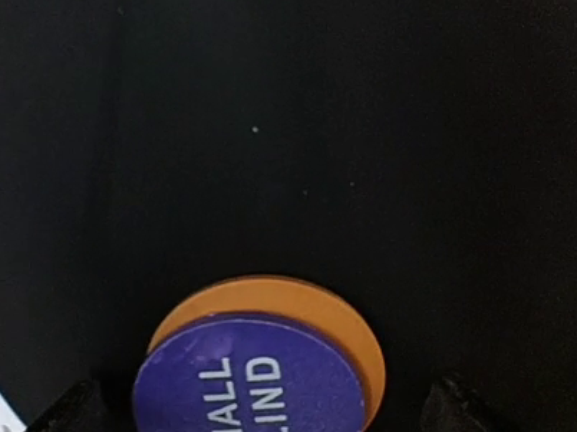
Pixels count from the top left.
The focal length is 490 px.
Tell me the sideways distance I'd have to cover to line up with the purple button disc near <250, 404>.
I'd say 3 mm left.

In the gripper frame, what is the left/right and up/down move toward the orange disc near <282, 296>?
2 mm right and 29 mm up, then it's aligned.

